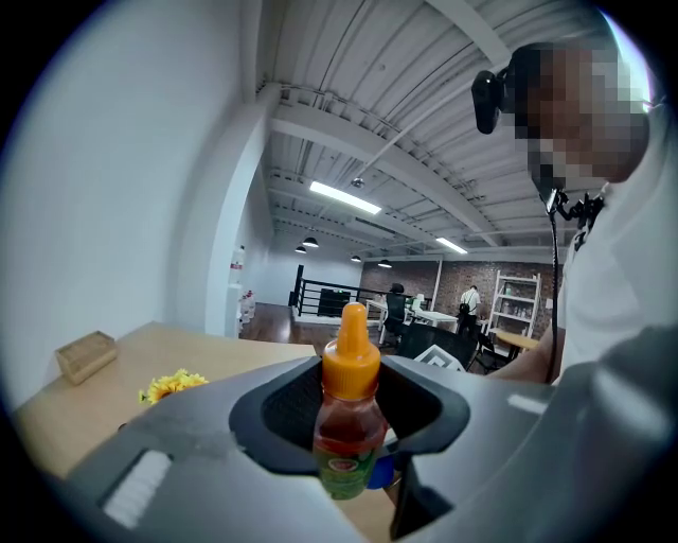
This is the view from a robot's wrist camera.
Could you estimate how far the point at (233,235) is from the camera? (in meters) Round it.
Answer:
Roughly 1.3 metres
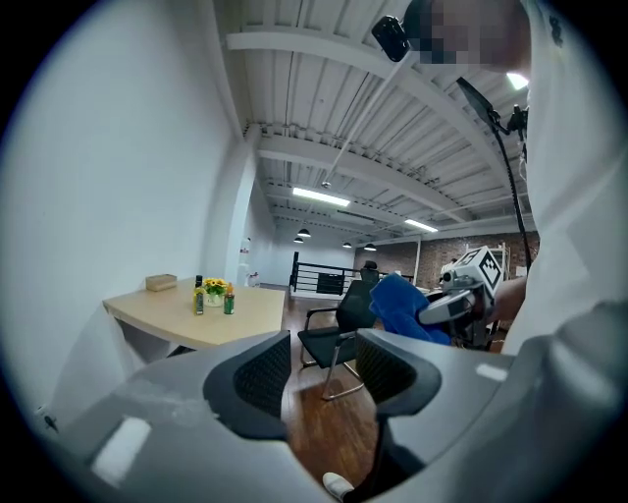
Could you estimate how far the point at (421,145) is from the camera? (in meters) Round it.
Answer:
Roughly 1.6 metres
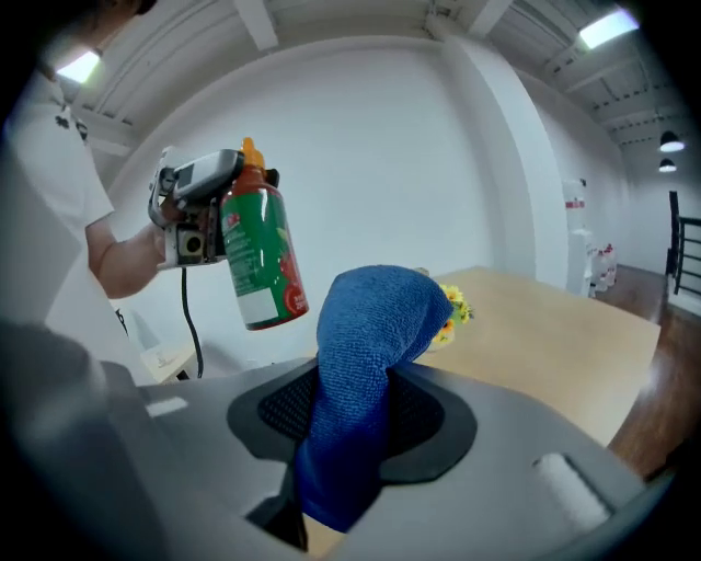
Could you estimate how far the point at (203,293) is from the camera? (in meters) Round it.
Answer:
Roughly 1.0 metres
